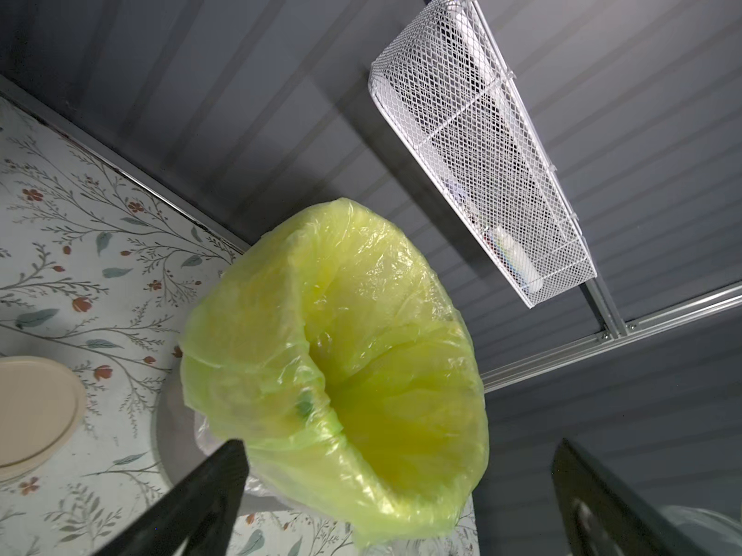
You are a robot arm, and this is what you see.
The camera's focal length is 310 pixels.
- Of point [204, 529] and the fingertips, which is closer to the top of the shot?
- the fingertips
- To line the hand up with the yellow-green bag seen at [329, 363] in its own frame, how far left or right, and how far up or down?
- left: 9 centimeters and down: 20 centimeters
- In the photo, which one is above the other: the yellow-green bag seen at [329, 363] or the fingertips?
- the yellow-green bag seen at [329, 363]
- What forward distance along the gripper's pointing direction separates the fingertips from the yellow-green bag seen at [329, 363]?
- approx. 26 centimeters
